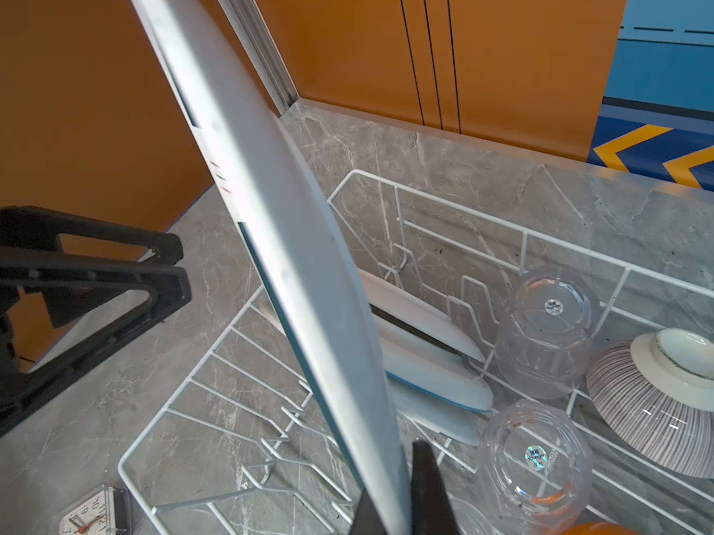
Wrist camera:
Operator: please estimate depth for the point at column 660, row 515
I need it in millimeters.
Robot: roughly 253 millimeters
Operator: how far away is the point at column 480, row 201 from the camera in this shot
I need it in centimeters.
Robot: roughly 46.8 centimeters
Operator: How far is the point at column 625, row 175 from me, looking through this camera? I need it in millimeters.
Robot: roughly 422 millimeters
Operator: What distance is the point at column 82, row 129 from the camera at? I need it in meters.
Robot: roughly 0.576 meters
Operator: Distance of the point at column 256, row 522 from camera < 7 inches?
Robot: no
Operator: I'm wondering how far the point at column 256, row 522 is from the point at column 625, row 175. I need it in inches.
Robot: roughly 22.4 inches
